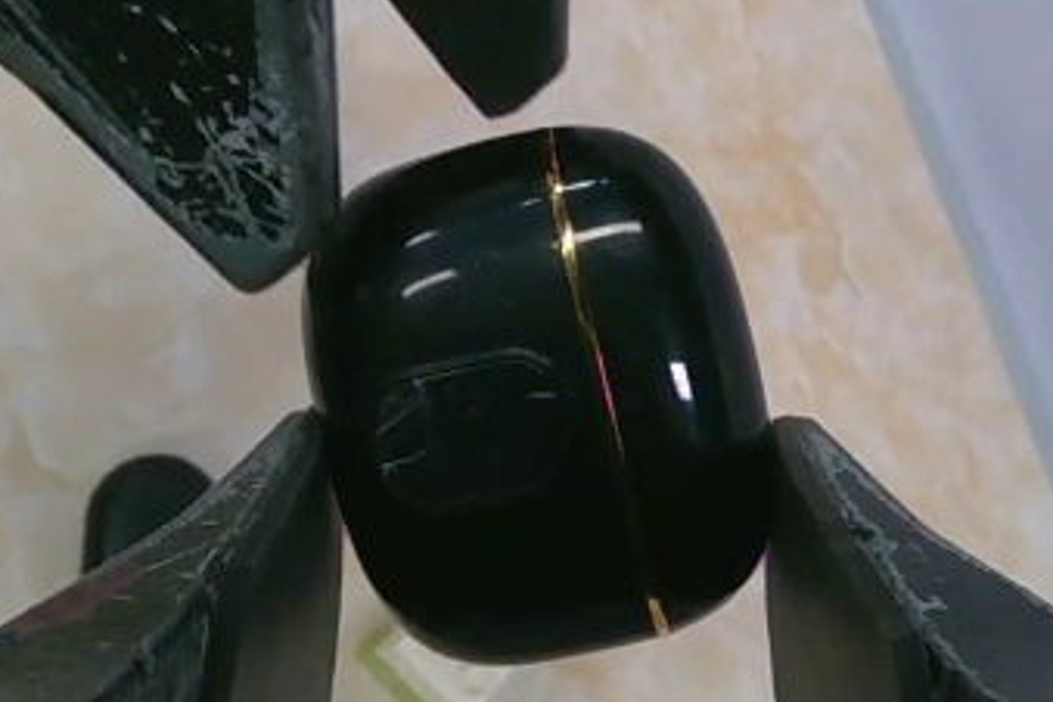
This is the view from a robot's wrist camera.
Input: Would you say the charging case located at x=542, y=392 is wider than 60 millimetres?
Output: no
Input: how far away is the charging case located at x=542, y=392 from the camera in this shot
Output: 127 millimetres
